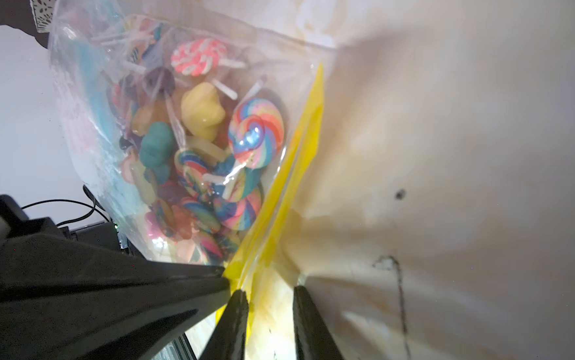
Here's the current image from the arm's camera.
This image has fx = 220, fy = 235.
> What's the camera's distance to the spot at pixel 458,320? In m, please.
0.061
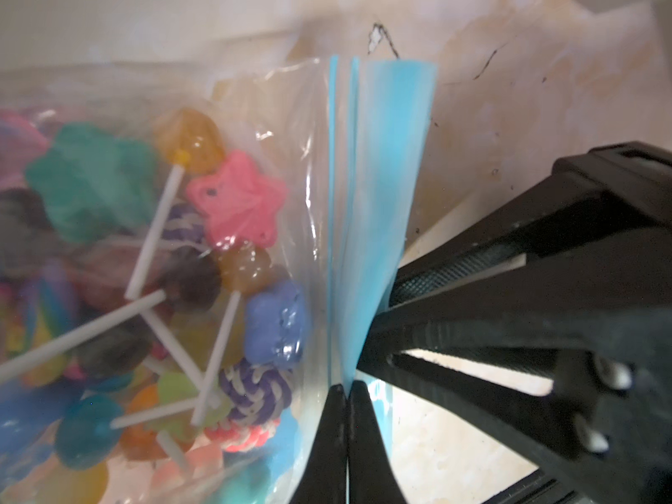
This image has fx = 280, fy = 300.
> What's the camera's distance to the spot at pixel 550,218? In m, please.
0.077
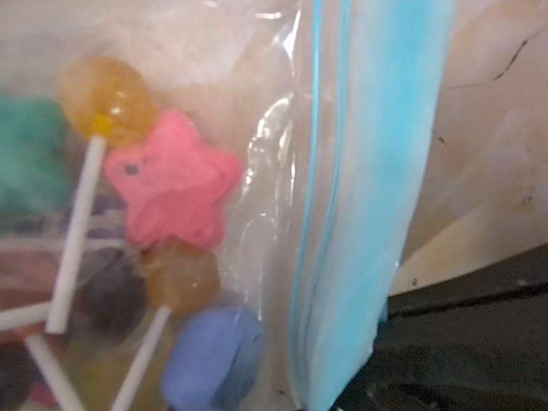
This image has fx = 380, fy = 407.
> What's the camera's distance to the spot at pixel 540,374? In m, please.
0.059
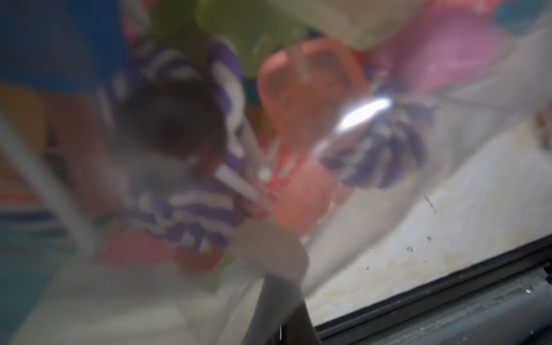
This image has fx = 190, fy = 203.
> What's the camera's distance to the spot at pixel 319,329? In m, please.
0.136
